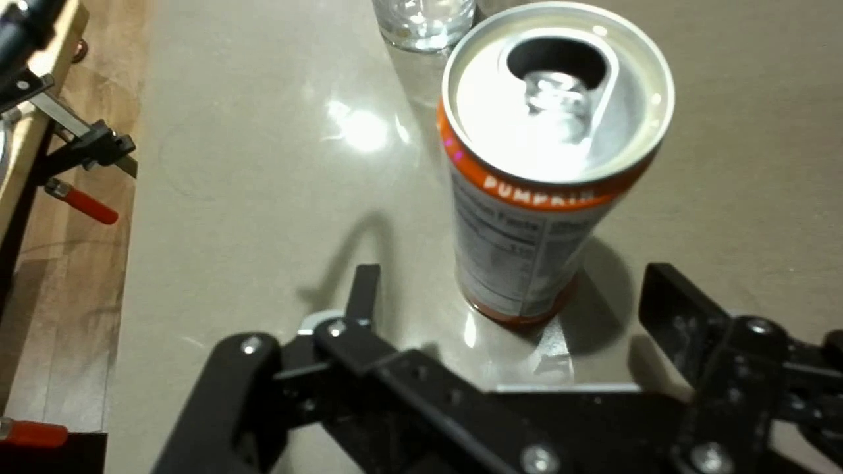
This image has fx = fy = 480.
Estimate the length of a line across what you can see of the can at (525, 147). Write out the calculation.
Actual size ≈ 5.1 cm
Opposite edges: (441, 93), (615, 206)
Apparent size = √((615 − 441)² + (206 − 93)²) = 207 px
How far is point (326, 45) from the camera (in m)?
0.307
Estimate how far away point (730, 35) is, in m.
0.279
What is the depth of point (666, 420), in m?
0.087
